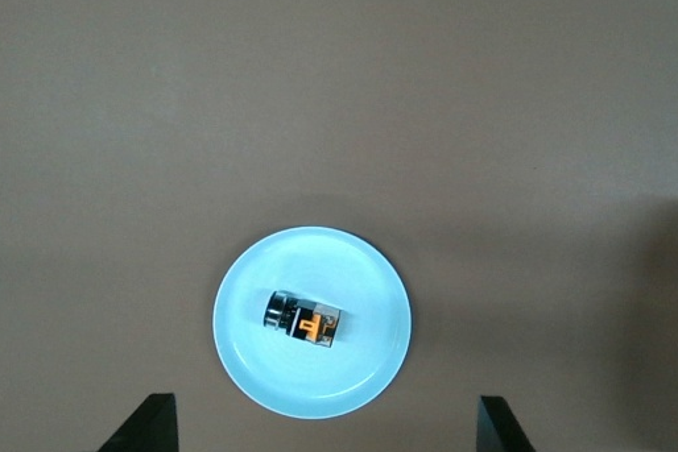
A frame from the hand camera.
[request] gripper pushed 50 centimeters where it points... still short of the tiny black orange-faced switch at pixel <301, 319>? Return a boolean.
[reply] False
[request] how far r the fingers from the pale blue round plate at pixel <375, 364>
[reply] Around 34.1 centimeters
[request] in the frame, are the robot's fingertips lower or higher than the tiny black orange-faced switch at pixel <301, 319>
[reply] Lower
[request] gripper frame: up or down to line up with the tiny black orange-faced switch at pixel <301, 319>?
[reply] Down
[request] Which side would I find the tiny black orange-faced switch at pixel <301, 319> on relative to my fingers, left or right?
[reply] Left
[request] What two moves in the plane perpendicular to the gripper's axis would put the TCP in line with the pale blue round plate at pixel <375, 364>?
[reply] Right 2.6 centimeters, down 9.6 centimeters
